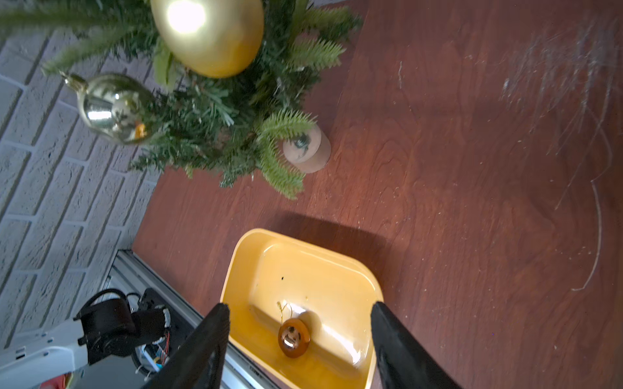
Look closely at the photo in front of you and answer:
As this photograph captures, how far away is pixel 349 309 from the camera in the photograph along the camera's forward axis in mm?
329

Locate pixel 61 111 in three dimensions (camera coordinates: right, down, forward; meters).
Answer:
(-0.599, -0.187, 0.494)

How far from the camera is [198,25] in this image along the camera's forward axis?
10.1cm

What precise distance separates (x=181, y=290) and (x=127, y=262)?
0.771 ft

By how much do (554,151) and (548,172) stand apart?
0.025 meters

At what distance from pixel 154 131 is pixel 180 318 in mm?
432

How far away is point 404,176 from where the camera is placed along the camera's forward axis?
33.8cm

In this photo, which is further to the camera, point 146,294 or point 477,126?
point 146,294

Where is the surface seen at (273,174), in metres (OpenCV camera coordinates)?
(-0.031, -0.015, 0.175)

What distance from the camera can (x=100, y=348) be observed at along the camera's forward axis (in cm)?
36.2

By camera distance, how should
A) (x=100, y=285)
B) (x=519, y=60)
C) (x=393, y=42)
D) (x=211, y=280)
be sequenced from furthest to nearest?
(x=100, y=285) > (x=211, y=280) > (x=393, y=42) > (x=519, y=60)

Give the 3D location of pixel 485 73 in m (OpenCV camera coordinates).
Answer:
(0.247, -0.161, 0.322)

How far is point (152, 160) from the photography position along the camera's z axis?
208 millimetres

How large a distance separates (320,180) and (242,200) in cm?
18.7

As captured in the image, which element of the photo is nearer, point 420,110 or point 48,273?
point 420,110

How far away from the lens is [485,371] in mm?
258

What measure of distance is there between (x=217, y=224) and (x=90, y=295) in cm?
49.1

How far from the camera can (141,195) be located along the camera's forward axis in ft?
2.232

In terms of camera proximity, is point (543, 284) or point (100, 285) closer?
point (543, 284)

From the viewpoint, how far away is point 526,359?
0.247 metres

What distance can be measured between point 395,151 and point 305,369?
32.3cm

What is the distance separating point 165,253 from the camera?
547 mm

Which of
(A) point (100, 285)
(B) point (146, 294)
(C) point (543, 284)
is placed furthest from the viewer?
(A) point (100, 285)
